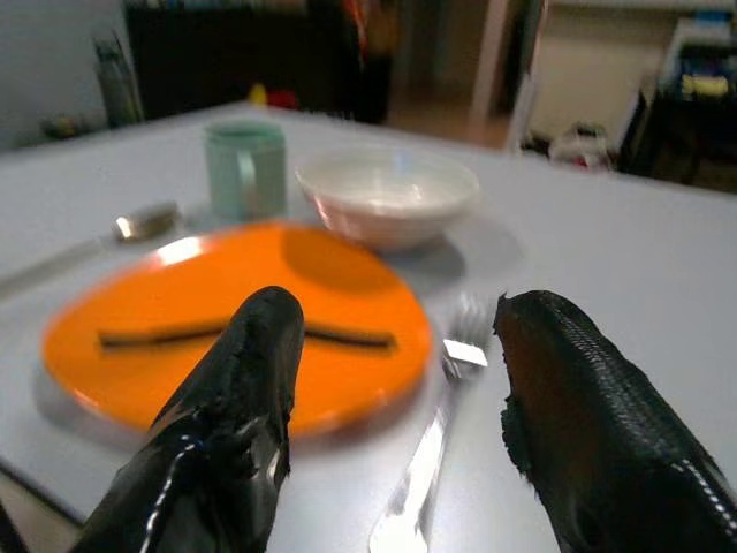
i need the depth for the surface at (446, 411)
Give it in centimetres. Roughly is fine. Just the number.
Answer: 27
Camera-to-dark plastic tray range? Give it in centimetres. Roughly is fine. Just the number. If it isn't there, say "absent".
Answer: absent
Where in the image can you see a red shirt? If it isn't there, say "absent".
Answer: absent
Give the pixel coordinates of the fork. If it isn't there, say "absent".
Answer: (427, 445)
